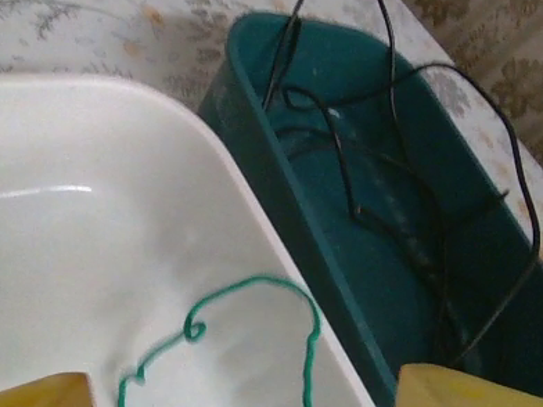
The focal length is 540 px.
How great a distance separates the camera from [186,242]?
0.785 feet

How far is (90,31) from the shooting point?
0.315 meters

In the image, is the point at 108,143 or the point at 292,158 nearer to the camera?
the point at 108,143

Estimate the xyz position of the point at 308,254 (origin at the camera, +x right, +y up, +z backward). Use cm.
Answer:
(1.5, -2.1, -23.0)

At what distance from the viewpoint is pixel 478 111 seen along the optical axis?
0.559 meters

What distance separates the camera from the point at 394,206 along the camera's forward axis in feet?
1.227

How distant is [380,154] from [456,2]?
350 mm

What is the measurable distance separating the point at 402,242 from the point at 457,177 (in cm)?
5.4

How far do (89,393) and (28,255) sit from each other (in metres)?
0.145

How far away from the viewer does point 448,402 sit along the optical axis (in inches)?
3.05

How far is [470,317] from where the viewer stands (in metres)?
0.343

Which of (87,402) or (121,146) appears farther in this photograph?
(121,146)

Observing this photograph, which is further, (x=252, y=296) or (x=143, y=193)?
(x=143, y=193)

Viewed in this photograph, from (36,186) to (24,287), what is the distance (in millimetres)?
44

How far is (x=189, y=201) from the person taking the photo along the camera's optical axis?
0.767 feet

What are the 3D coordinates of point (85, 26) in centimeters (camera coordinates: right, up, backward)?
(-11.1, 10.6, -31.4)

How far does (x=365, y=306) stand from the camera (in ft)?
1.029

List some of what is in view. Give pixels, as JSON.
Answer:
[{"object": "teal bin", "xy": [320, 231]}, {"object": "black cable", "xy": [346, 177]}]
